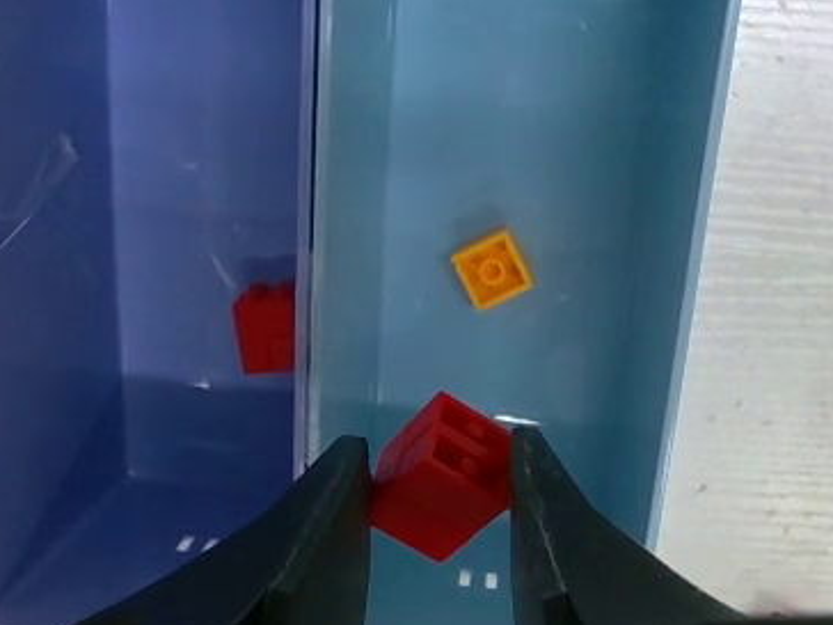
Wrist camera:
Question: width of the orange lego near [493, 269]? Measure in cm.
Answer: 1.7 cm

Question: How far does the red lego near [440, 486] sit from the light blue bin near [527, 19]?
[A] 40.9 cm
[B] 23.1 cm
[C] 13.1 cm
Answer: [C] 13.1 cm

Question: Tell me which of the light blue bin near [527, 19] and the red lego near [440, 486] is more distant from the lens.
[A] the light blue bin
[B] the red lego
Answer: [A] the light blue bin

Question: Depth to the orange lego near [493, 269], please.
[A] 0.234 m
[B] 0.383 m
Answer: [A] 0.234 m

